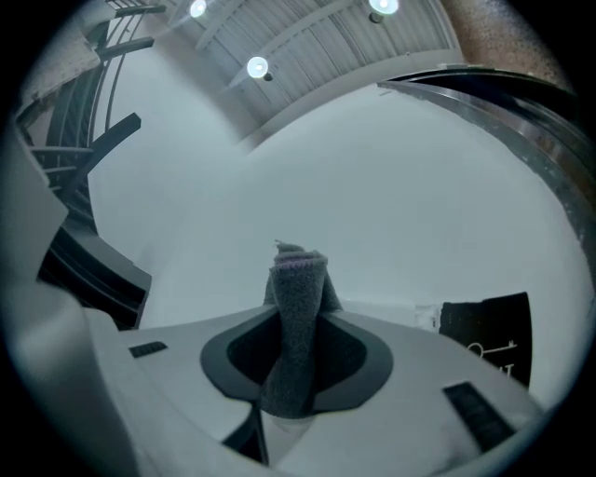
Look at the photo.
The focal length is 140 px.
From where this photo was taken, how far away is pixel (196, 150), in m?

approximately 2.061 meters

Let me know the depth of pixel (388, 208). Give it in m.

approximately 0.144 meters

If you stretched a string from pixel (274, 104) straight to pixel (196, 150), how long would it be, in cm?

approximately 249.6 centimeters

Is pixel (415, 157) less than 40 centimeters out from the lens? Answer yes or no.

yes

